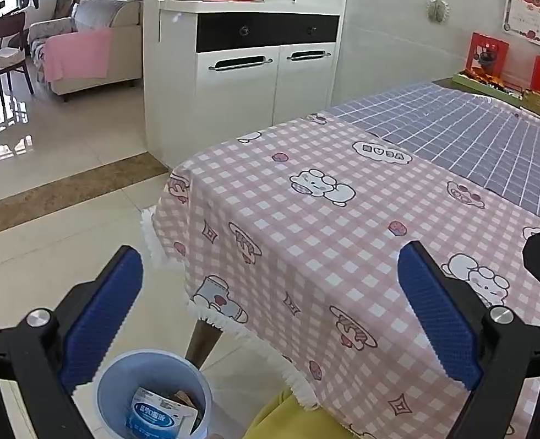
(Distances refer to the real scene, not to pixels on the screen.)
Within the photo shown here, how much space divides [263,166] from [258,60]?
1.05m

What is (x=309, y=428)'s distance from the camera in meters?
0.37

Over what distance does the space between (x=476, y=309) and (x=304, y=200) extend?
31.6cm

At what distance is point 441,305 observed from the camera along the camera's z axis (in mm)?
89

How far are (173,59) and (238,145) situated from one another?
99.3 cm

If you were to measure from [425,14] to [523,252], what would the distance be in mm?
1570

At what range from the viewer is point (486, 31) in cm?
107.2

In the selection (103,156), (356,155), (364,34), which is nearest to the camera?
(356,155)

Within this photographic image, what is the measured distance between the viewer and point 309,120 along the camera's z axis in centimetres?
57.8

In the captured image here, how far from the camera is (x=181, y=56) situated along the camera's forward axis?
1178 millimetres

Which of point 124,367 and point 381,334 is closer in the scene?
point 381,334

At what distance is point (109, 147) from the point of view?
1854 millimetres

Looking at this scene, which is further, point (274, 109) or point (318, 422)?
point (274, 109)

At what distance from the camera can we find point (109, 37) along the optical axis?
7.326 feet

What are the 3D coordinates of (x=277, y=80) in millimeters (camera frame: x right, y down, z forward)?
(36, -624, 1444)

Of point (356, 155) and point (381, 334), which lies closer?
point (381, 334)

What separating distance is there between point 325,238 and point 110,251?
3.669 feet

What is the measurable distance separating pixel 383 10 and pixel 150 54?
1172mm

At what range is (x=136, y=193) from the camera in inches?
60.57

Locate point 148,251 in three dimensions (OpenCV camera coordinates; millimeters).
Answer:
(-469, 136, 1262)

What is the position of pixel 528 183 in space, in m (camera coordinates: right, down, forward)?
(0.459, -0.039, 0.476)

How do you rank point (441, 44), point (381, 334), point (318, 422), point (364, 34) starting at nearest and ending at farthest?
point (381, 334) < point (318, 422) < point (441, 44) < point (364, 34)

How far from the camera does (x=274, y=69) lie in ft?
4.58
